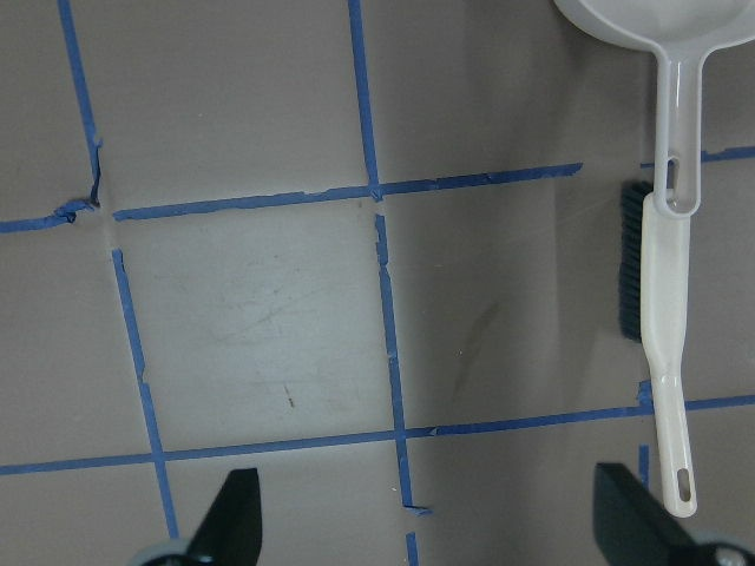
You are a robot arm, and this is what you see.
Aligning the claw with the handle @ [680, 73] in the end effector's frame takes 0.207 m to the right and 0.185 m up.
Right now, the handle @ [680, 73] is 0.387 m from the gripper tips.
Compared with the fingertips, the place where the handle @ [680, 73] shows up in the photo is higher.
